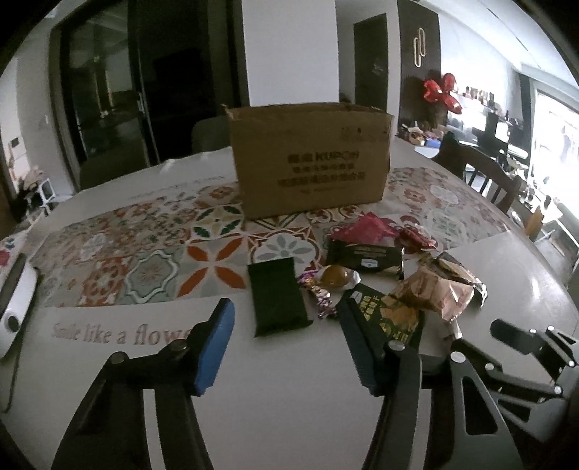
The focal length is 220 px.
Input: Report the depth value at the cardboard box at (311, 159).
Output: 28 cm
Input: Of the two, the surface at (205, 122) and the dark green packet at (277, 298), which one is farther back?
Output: the surface at (205, 122)
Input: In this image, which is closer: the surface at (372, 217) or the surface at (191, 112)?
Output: the surface at (372, 217)
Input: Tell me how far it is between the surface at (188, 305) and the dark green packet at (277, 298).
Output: 10 cm
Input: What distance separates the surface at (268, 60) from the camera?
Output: 101 cm
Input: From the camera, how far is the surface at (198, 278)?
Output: 25 cm
